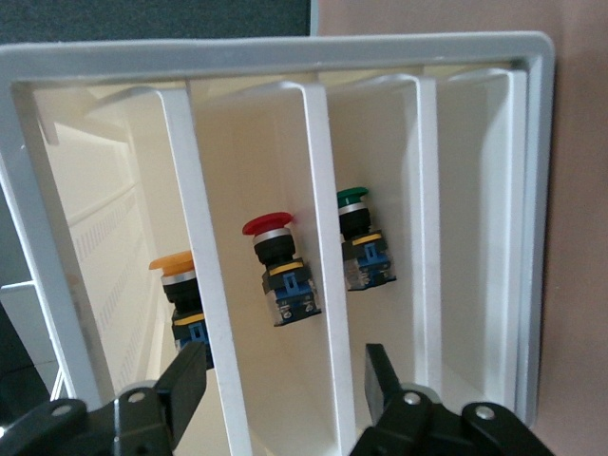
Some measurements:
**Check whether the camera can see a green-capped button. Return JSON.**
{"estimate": true}

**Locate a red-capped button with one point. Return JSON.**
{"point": [277, 275]}

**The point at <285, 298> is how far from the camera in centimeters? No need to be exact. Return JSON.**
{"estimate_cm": 25}

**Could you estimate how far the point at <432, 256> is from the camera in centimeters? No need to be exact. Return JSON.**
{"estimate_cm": 23}

